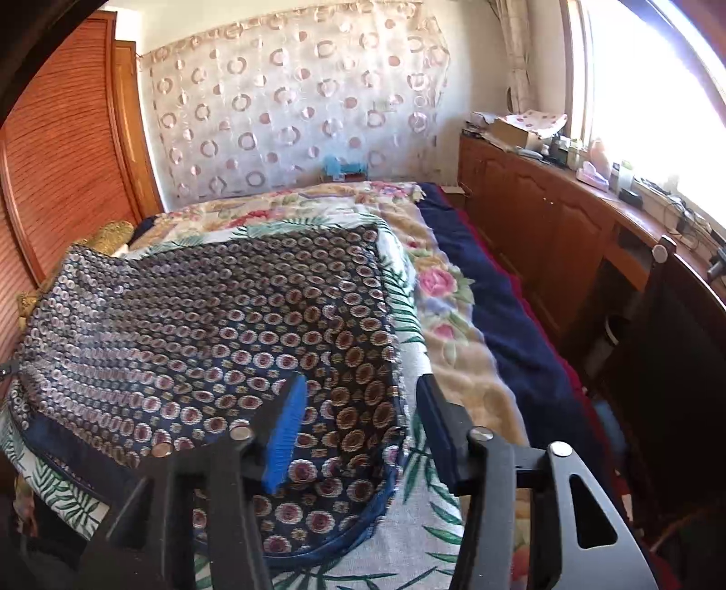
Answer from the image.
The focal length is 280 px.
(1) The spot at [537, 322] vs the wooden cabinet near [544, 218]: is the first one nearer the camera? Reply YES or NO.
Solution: YES.
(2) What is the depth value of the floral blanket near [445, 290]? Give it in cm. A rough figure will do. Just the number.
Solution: 69
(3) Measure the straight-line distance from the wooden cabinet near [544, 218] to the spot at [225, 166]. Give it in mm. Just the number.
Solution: 2051
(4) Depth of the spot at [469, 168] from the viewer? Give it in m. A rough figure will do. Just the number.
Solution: 1.67
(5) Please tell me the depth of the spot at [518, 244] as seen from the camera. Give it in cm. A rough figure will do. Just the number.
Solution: 130
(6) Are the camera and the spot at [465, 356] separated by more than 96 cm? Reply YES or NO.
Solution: NO.
